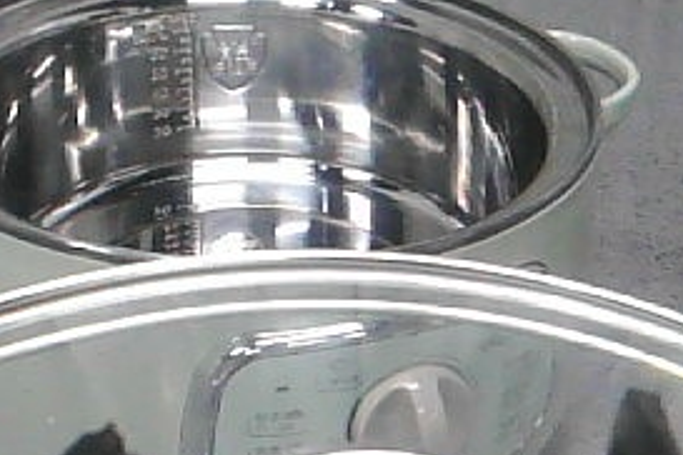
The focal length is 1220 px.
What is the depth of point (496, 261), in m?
0.35
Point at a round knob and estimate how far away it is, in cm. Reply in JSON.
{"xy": [424, 406], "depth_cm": 29.3}
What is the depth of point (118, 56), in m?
0.50
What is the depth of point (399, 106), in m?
0.51
